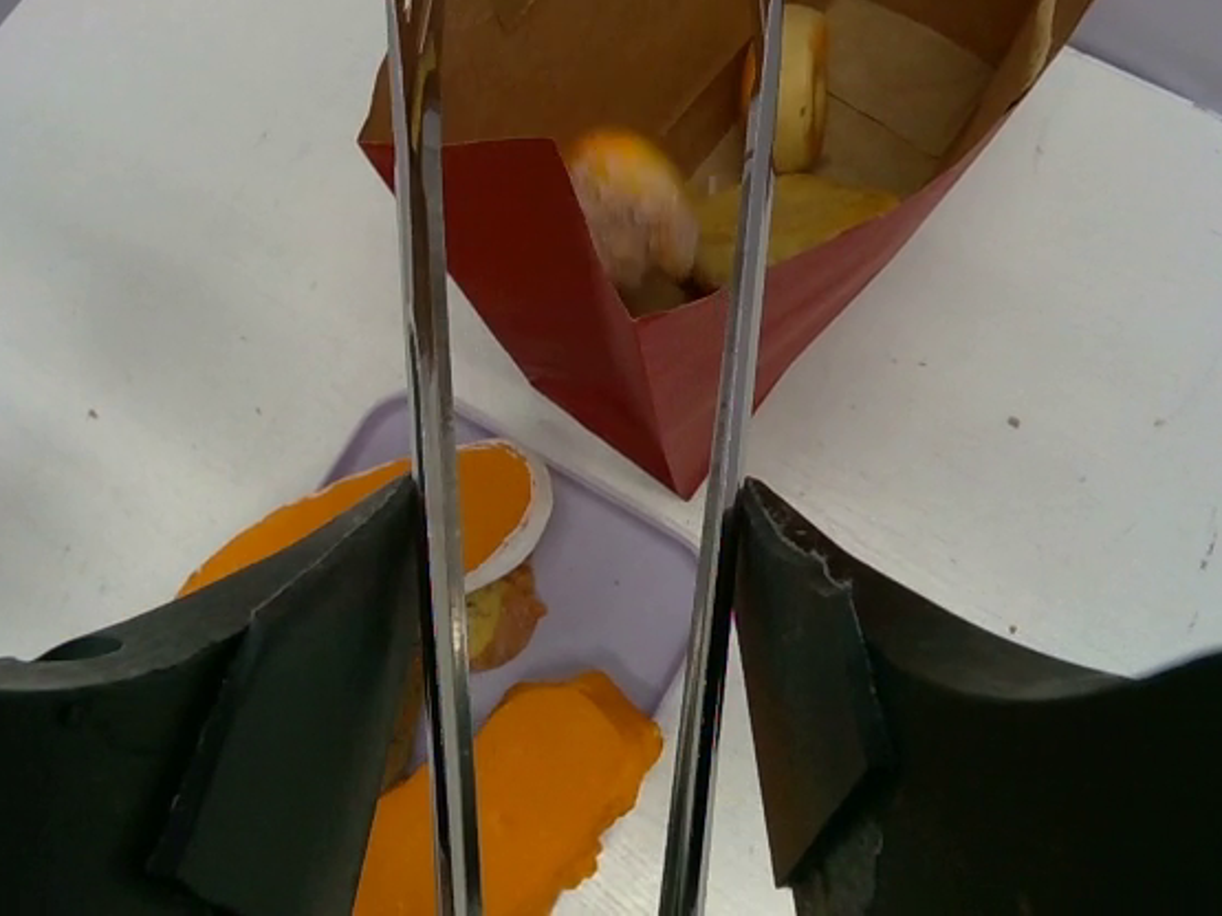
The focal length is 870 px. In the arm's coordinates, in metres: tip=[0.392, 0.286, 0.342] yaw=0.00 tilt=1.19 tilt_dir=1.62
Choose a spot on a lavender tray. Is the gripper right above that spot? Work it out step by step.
Lavender tray: at (617, 575)
Spot straight below the gripper: (672, 612)
Offset right in the image ≈ -0.029 m
Offset up in the image ≈ 0.019 m
Image right, in the arm's axes = (cos(yaw), sin(yaw)) = (cos(0.00), sin(0.00)) = (1.000, 0.000)
Image up, in the arm's axes = (-sin(yaw), cos(yaw)) = (0.000, 1.000)
Move = offset right · image right + offset up · image up = -0.029 · (1.000, 0.000) + 0.019 · (0.000, 1.000) = (-0.029, 0.019) m
Goal = tip + move = (0.392, 0.286) + (-0.029, 0.019) = (0.363, 0.305) m
Distance to move = √((-0.029)² + 0.019²) = 0.035 m
Lined up (within 0.02 m)? 0.035 ≥ 0.02, so no
